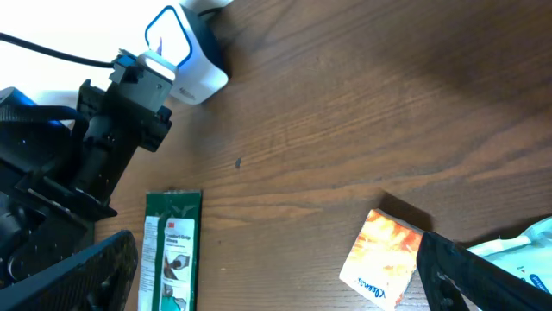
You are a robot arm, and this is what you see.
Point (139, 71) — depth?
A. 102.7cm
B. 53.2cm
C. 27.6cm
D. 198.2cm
C

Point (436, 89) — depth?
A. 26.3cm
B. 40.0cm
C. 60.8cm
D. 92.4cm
A

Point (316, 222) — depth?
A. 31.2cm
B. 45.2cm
A

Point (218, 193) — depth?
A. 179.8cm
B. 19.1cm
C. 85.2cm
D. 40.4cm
D

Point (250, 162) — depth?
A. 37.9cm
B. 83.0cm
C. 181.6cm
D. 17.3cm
A

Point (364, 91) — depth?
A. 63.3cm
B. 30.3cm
B

